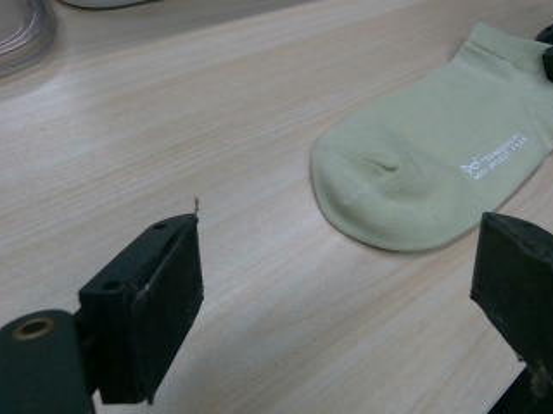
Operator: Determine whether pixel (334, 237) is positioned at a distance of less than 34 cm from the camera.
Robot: Yes
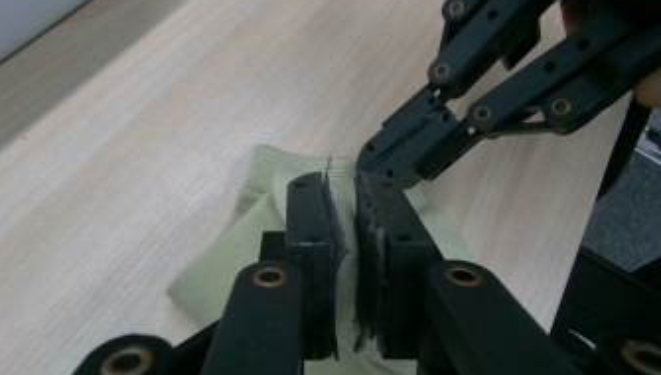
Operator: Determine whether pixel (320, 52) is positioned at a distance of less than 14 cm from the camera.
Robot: No
